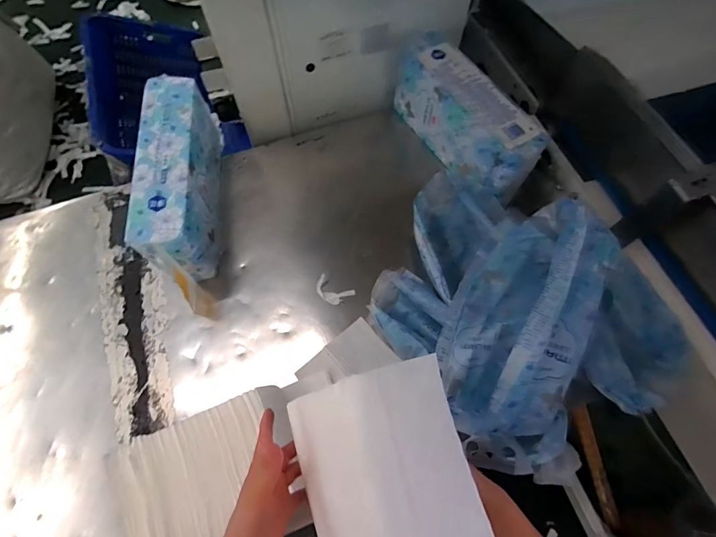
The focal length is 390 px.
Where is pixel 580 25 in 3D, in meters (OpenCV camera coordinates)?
(0.435, -0.476, 0.754)

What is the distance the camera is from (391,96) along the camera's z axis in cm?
85.2

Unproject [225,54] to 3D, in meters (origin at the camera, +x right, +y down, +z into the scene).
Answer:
(-0.242, -0.389, 0.703)

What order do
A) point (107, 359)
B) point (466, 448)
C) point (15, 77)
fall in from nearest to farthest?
point (466, 448), point (107, 359), point (15, 77)

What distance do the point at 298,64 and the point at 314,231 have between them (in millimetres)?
447

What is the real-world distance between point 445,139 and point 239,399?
597 millimetres

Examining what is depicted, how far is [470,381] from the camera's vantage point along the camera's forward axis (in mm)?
569

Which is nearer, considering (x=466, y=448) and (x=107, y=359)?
(x=466, y=448)

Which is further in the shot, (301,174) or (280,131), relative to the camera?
(301,174)

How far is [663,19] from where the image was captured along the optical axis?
2.336 feet

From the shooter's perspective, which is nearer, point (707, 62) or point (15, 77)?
point (707, 62)

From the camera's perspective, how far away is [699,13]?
0.690 meters

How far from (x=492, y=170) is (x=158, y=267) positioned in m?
0.648

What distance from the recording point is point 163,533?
0.483m

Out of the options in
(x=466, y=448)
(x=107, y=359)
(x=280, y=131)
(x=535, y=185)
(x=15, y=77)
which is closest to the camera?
(x=466, y=448)

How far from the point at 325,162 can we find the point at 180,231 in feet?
1.656

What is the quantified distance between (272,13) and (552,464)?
2.757ft

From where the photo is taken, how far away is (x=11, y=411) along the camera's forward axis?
2.105 feet

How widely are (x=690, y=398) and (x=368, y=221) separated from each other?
72.2 cm

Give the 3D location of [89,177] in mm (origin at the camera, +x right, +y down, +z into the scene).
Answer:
(-1244, -422, 1789)

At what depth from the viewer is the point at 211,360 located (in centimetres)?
66.9

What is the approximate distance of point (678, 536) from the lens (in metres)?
0.992

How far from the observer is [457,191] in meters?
0.698
